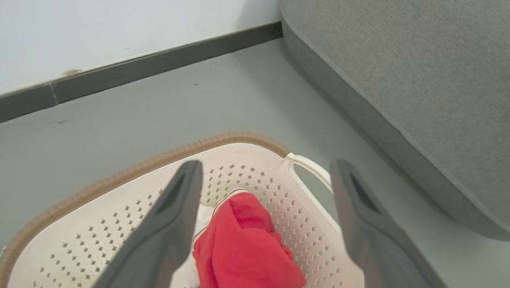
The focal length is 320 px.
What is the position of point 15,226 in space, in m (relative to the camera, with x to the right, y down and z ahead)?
(-0.274, 0.094, 0.382)

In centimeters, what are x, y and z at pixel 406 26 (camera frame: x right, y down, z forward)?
(19.5, -15.2, 39.7)

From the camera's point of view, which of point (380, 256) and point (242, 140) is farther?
point (242, 140)

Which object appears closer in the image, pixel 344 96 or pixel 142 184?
pixel 142 184

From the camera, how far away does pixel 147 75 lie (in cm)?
55.2

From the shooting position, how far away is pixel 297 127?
569 mm

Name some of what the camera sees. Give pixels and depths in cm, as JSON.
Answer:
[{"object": "basket", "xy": [69, 245], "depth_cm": 29.5}, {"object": "clothing", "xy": [241, 284], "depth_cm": 31.2}]

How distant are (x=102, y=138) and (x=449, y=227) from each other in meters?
0.56

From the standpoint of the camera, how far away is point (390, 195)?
0.54m

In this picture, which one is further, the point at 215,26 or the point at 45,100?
the point at 215,26

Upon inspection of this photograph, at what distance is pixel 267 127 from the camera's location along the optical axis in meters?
0.56

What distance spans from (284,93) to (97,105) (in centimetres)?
31.5

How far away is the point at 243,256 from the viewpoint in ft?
1.00

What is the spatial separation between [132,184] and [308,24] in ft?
1.25

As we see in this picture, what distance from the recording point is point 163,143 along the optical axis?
0.49 metres

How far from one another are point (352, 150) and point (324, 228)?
0.26m

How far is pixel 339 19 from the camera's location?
1.538 feet

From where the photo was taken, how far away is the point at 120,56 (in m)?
0.51
